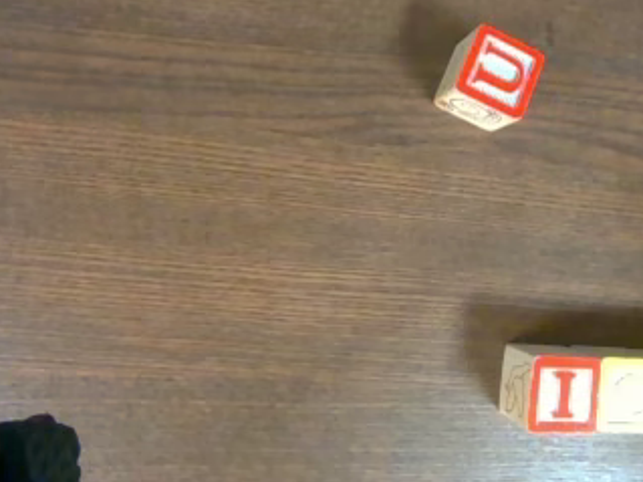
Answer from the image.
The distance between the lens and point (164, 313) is twenty-seven centimetres.
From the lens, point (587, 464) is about twenty-nine centimetres away.
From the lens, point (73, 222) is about twenty-six centimetres away.
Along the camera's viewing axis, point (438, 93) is twenty-seven centimetres out.
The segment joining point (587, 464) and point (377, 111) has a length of eighteen centimetres.
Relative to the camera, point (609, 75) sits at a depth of twenty-nine centimetres.
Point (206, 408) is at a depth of twenty-seven centimetres.
